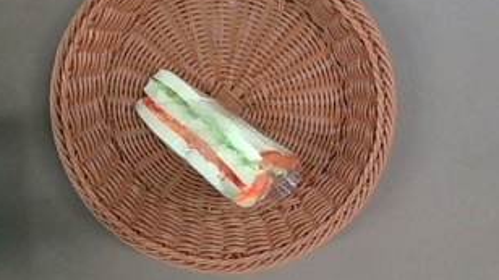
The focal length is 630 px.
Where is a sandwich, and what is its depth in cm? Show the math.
Location: (216, 136)
Edges: (197, 170), (234, 115)
Size in pixels = sqrt((234 - 197)**2 + (170 - 115)**2) = 66 px
True size ~ 5.3 cm
Distance = focal length * true size / size in pixels = 630 * 5.3 / 66 = 50.6 cm
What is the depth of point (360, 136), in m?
0.556
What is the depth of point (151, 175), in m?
0.596
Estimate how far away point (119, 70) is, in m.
0.567
